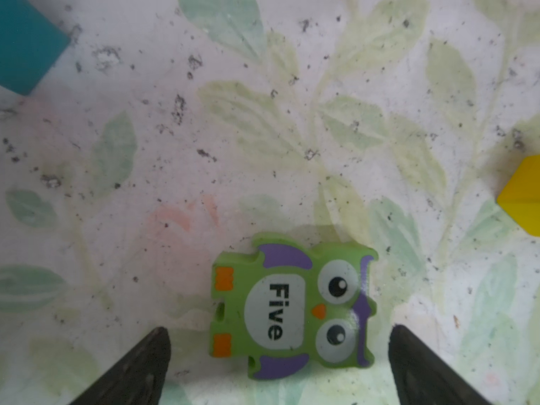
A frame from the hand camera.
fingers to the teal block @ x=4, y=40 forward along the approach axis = 4.1 cm
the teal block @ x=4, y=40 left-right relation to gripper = left
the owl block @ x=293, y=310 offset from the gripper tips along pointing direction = 0.9 cm
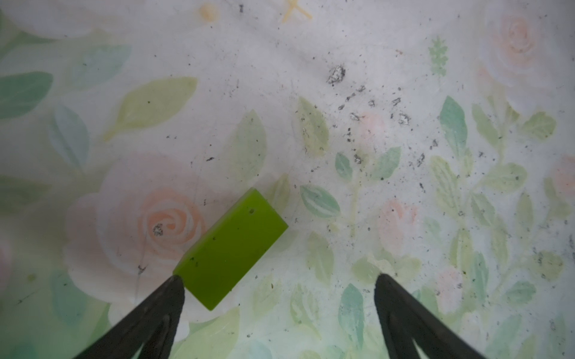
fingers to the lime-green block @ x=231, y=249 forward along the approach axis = 2.1 cm
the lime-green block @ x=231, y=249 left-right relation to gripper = left
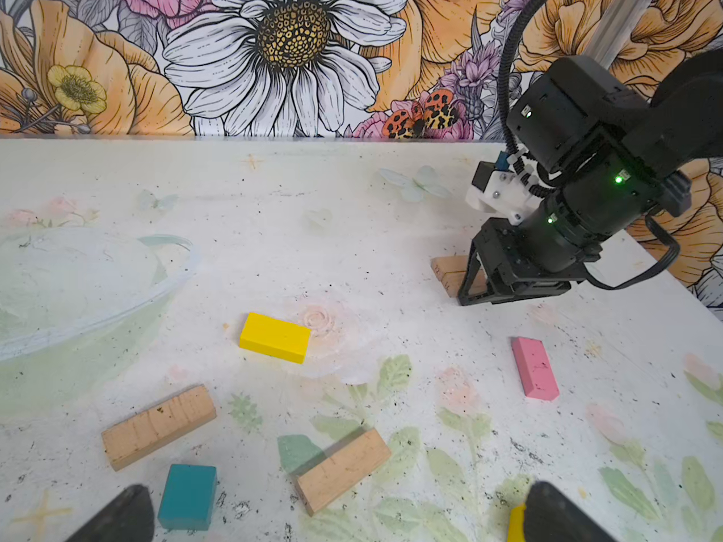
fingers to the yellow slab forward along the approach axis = 23.4 cm
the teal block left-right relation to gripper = left
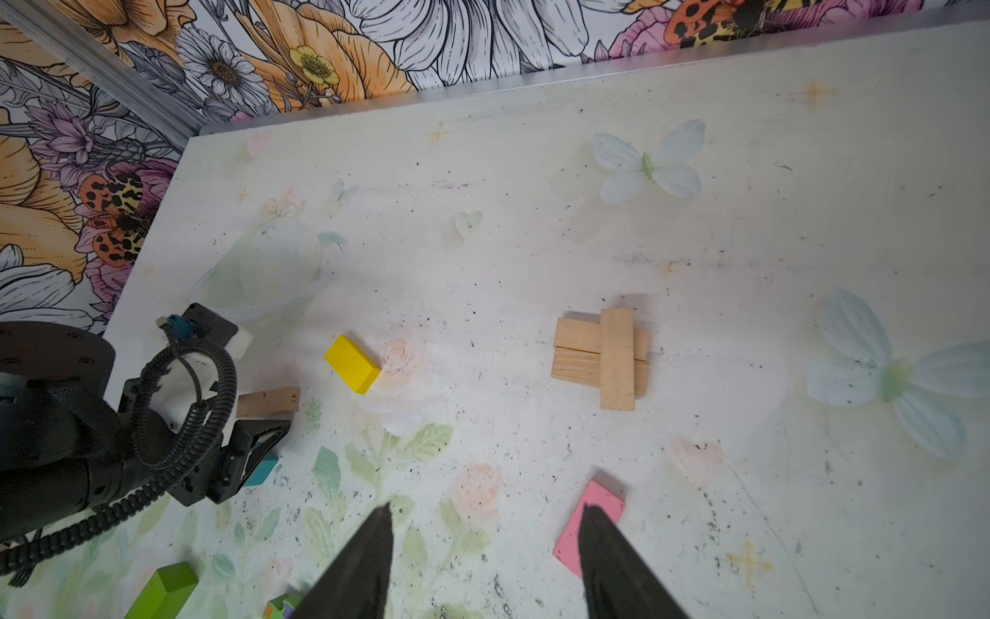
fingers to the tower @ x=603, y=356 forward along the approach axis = 17.1 cm
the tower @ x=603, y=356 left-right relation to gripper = right
